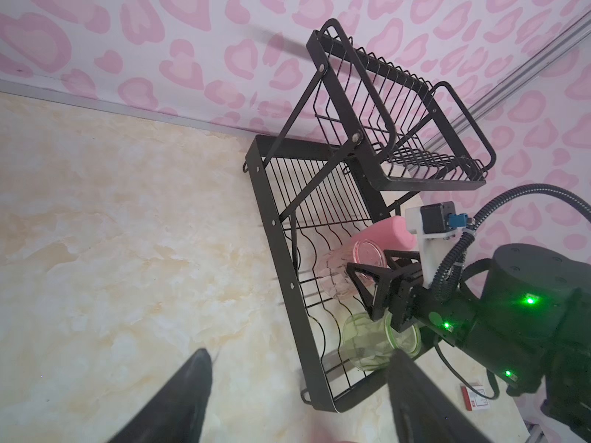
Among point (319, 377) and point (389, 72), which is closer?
point (319, 377)

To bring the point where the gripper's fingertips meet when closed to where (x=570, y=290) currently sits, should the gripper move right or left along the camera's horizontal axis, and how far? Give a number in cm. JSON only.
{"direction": "right", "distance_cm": 20.9}

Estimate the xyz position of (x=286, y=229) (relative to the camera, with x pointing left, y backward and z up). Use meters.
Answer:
(0.017, -0.438, -0.014)

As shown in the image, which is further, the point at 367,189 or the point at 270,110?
the point at 367,189

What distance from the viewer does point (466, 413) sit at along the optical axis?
1.624ft

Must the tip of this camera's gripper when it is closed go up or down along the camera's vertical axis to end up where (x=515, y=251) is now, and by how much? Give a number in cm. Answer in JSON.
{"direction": "up", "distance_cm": 2.5}

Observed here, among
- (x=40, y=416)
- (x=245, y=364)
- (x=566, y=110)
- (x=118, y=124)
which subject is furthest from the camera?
(x=566, y=110)

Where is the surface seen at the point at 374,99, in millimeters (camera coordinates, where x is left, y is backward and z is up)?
(-75, -236, 108)

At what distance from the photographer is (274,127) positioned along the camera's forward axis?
0.570 meters

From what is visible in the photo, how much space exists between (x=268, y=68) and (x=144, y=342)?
1.437ft

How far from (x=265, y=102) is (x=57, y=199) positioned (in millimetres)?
366

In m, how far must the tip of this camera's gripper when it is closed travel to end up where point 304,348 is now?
0.270

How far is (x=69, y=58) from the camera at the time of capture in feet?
1.161

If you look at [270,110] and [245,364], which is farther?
[270,110]

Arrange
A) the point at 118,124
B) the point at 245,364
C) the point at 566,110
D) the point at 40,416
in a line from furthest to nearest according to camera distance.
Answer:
1. the point at 566,110
2. the point at 118,124
3. the point at 245,364
4. the point at 40,416

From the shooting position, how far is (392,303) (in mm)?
301

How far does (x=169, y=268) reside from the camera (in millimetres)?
341

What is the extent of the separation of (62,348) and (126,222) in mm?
147

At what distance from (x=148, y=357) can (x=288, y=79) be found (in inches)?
18.52

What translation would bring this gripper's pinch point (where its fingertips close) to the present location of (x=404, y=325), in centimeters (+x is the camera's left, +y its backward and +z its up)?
(-13.4, -20.8, -6.8)

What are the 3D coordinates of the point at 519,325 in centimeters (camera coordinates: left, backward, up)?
(-18.9, -20.7, -8.2)

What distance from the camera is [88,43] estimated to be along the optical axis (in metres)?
0.345

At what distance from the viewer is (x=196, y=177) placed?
1.382 feet

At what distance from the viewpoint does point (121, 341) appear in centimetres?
28.5

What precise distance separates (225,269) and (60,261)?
0.189 meters

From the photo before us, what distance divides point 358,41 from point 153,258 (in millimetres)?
479

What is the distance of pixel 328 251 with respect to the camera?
0.438m
